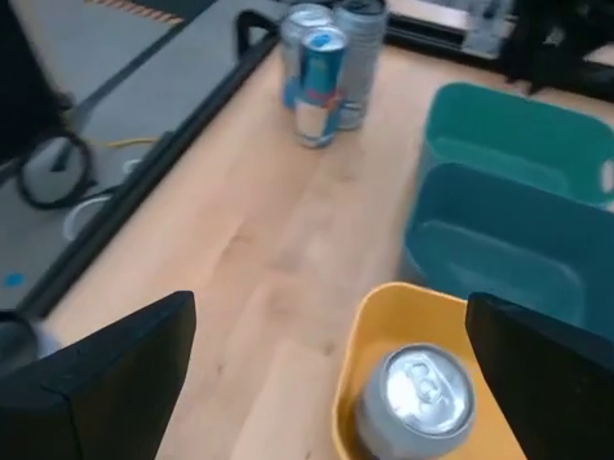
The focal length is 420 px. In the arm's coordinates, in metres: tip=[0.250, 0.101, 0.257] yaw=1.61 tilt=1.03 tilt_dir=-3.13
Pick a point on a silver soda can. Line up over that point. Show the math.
Silver soda can: pixel (416, 402)
Where the gripper would land: below the picture
Error right in the picture ≈ 0.060 m
Error up in the picture ≈ 0.020 m
Picture right, in the arm's axes = (cos(yaw), sin(yaw)) = (cos(1.61), sin(1.61)) = (-0.039, 0.999)
Picture up, in the arm's axes = (-sin(yaw), cos(yaw)) = (-0.999, -0.039)
Move = error right × picture right + error up × picture up = 0.060 × (-0.039, 0.999) + 0.020 × (-0.999, -0.039) = (-0.022, 0.059) m
New position = tip + move = (0.250, 0.101) + (-0.022, 0.059) = (0.228, 0.160) m
Length of the move = √((-0.022)² + 0.059²) = 0.063 m
Lined up to begin with (within 0.02 m)? 0.063 ≥ 0.02, so no
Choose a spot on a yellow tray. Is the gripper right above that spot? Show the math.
Yellow tray: pixel (407, 314)
Where the gripper would land: below the picture
Error right in the picture ≈ 0.090 m
Error up in the picture ≈ 0.118 m
Picture right, in the arm's axes = (cos(yaw), sin(yaw)) = (cos(1.61), sin(1.61)) = (-0.039, 0.999)
Picture up, in the arm's axes = (-sin(yaw), cos(yaw)) = (-0.999, -0.039)
Move = error right × picture right + error up × picture up = 0.090 × (-0.039, 0.999) + 0.118 × (-0.999, -0.039) = (-0.121, 0.085) m
New position = tip + move = (0.250, 0.101) + (-0.121, 0.085) = (0.129, 0.186) m
Length of the move = √((-0.121)² + 0.085²) = 0.148 m
Lined up (within 0.02 m)? 0.148 ≥ 0.02, so no
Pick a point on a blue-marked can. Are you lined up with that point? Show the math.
Blue-marked can: pixel (325, 43)
Where the gripper would land: below the picture
Error right in the picture ≈ 0.021 m
Error up in the picture ≈ 0.378 m
Picture right, in the arm's axes = (cos(yaw), sin(yaw)) = (cos(1.61), sin(1.61)) = (-0.039, 0.999)
Picture up, in the arm's axes = (-sin(yaw), cos(yaw)) = (-0.999, -0.039)
Move = error right × picture right + error up × picture up = 0.021 × (-0.039, 0.999) + 0.378 × (-0.999, -0.039) = (-0.378, 0.006) m
New position = tip + move = (0.250, 0.101) + (-0.378, 0.006) = (-0.128, 0.107) m
Length of the move = √((-0.378)² + 0.006²) = 0.378 m
Lined up (within 0.02 m)? 0.378 ≥ 0.02, so no
